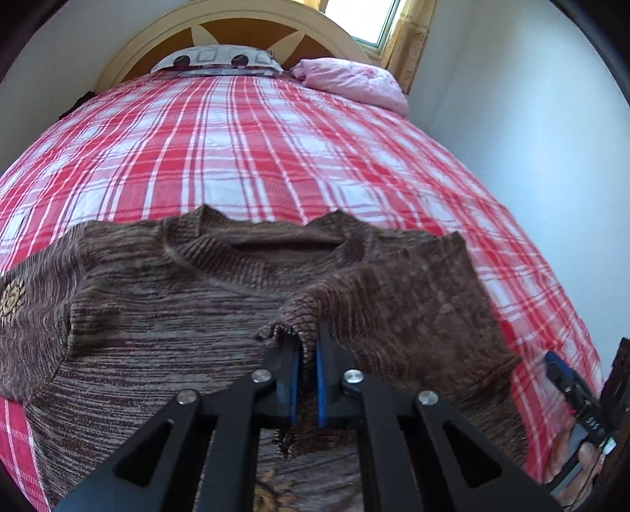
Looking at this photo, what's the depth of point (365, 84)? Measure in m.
The depth is 0.897 m.
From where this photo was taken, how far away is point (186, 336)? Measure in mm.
Depth: 140 mm.
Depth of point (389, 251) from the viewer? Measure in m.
Point (389, 251) sits about 0.222 m away.
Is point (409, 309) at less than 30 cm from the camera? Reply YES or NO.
YES
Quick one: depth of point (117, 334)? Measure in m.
It's roughly 0.122 m from the lens.
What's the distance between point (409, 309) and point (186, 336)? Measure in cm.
Approximately 16.7 cm.
